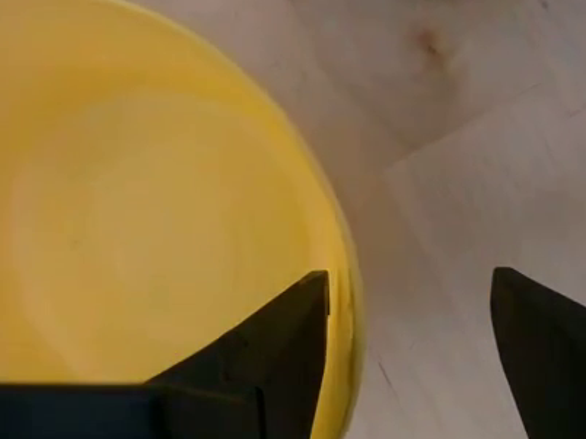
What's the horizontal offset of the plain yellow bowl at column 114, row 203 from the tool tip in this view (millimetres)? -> Left by 75 millimetres
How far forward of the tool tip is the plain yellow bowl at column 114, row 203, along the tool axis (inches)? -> Approx. 0.7 inches
